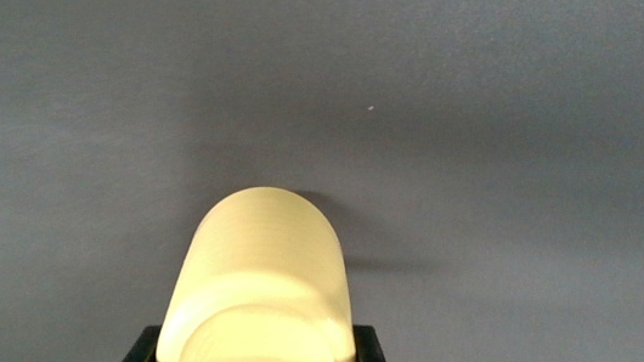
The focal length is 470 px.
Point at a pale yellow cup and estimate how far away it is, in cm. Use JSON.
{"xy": [256, 354], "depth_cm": 12.9}
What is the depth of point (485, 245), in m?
0.230
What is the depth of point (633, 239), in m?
0.229
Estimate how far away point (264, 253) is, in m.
0.143
